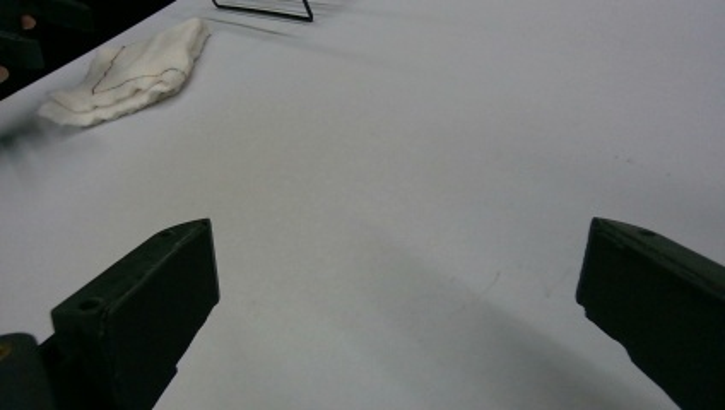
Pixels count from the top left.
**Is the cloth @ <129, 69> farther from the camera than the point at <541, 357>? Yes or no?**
yes

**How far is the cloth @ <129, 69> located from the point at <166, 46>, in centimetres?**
4.4 centimetres

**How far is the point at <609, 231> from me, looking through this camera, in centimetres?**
8.0 centimetres

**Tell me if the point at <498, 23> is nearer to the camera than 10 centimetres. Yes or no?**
no

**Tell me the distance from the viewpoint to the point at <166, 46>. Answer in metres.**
0.376 metres

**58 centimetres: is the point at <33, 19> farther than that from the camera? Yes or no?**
no

